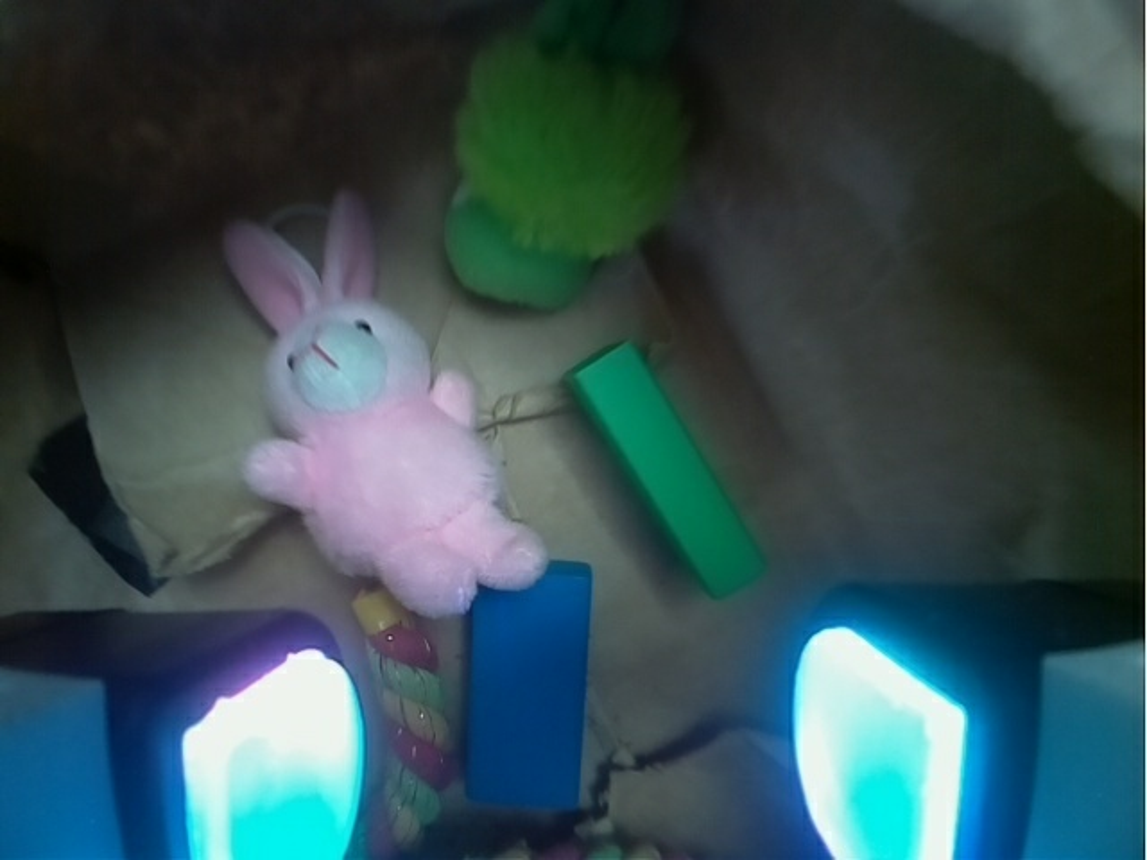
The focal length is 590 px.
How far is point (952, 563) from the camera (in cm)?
13.6
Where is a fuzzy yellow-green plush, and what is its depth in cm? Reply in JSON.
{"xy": [565, 151], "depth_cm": 11.7}
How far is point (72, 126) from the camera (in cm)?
13.2
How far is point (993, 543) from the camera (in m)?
0.122
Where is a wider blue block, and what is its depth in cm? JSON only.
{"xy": [529, 681], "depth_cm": 15.7}
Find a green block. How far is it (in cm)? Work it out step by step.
Pixel: (667, 466)
Endpoints: (598, 357), (737, 587)
Apparent span = sqrt((737 - 598)**2 + (587 - 357)**2) = 269 px
Actual span ~ 6.4 cm
Depth = focal length * actual span / apparent span = 590 * 6.4 / 269 = 14.0 cm
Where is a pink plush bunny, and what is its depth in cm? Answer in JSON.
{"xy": [386, 450], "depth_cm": 12.7}
